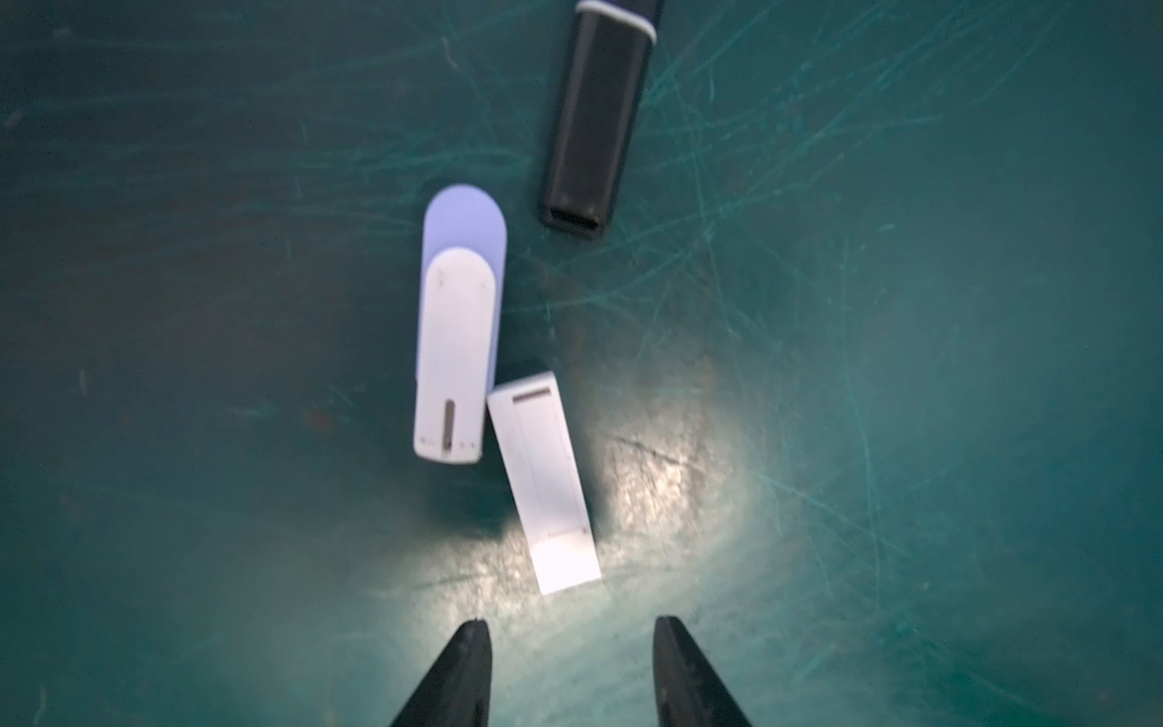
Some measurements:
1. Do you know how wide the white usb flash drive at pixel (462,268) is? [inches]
0.7 inches
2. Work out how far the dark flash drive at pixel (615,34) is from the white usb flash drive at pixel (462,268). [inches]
2.3 inches
